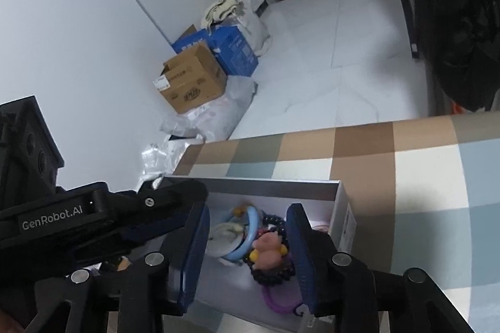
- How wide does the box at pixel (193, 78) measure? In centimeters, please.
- 28.4 cm.
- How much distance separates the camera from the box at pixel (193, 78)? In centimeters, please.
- 105.3 cm.
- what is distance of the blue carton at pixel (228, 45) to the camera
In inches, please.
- 47.8 in.
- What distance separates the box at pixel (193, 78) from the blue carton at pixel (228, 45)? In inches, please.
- 11.8 in.
